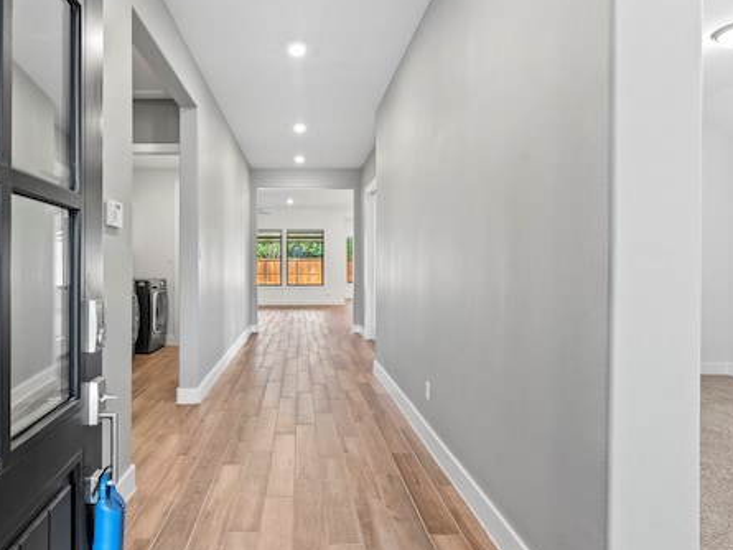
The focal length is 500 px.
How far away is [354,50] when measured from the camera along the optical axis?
138 inches

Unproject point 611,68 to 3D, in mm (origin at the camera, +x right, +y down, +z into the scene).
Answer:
(587, -497, 1251)

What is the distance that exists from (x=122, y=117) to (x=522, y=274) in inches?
71.7

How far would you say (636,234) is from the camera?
1.25m

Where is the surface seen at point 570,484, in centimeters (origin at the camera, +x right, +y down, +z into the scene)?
(56, 58, 141)

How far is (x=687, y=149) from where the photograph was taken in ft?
4.17

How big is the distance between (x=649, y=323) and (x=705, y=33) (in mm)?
3177

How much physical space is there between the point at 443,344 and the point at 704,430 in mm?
2092

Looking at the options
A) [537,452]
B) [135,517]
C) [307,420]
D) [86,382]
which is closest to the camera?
[86,382]

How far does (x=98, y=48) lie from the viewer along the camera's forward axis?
38.9 inches

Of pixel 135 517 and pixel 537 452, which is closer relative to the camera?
pixel 537 452

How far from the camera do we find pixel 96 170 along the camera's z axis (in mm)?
990

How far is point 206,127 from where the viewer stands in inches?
164

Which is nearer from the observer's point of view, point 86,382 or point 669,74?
point 86,382

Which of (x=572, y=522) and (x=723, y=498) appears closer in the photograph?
(x=572, y=522)

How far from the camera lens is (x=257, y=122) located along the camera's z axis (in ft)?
17.3

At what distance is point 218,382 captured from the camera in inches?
173

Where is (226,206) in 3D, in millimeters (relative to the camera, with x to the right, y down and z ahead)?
(-1526, -740, 5333)

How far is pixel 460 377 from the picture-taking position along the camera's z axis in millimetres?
2357

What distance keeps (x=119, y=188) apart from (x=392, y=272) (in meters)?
2.40

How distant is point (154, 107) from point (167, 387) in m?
2.51

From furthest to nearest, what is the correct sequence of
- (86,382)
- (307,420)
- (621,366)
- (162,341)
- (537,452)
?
(162,341)
(307,420)
(537,452)
(621,366)
(86,382)

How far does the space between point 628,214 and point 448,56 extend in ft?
5.22
